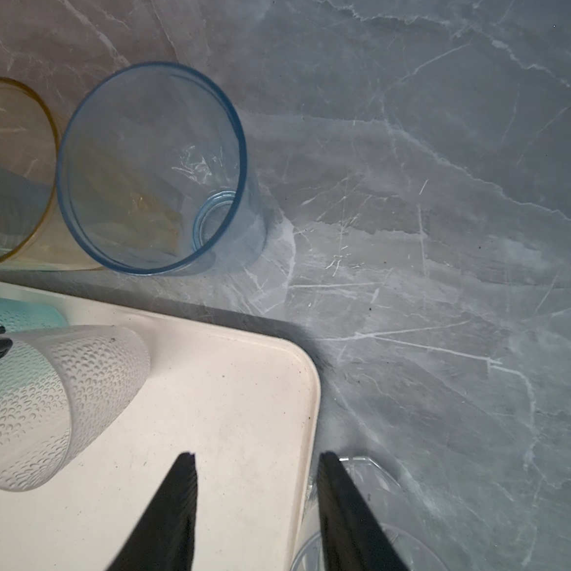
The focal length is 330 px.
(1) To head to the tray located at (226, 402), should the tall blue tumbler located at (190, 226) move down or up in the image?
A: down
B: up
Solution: A
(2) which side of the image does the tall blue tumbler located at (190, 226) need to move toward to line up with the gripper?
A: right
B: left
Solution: A
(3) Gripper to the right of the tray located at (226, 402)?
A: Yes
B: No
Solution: A
